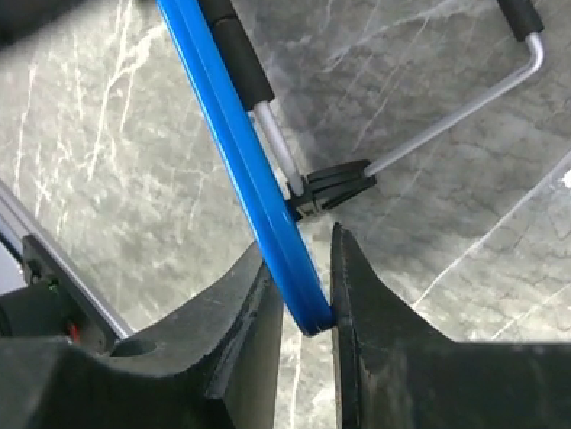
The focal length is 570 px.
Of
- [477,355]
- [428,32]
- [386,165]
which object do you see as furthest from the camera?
[386,165]

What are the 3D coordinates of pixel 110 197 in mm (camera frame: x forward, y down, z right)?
(497, -15, -148)

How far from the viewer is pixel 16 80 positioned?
60.0cm

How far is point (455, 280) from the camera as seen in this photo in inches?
9.91

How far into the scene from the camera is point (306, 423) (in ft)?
1.203

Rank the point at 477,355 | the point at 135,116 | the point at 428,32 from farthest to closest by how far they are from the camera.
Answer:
1. the point at 135,116
2. the point at 428,32
3. the point at 477,355

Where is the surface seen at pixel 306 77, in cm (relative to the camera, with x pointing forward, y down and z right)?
(28.8, -7.0, 1.1)

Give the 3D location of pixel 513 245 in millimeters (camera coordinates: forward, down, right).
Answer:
(226, 13, 93)

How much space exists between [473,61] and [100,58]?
0.324 meters

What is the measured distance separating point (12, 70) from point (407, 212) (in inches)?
19.96

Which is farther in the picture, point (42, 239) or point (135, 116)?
point (42, 239)

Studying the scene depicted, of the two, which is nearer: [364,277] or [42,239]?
[364,277]

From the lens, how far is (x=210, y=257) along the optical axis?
1.316 feet

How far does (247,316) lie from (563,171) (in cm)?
15.7

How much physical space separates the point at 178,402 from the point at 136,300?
0.480 metres

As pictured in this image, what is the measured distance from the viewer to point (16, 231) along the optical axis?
70.7cm

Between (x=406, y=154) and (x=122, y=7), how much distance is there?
10.20 inches

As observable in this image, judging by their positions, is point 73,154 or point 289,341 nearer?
point 289,341

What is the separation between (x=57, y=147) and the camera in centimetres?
56.1

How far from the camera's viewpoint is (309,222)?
0.313m

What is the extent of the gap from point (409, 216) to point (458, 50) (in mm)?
80

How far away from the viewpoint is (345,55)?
26.5 cm

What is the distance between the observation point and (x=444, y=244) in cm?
25.1
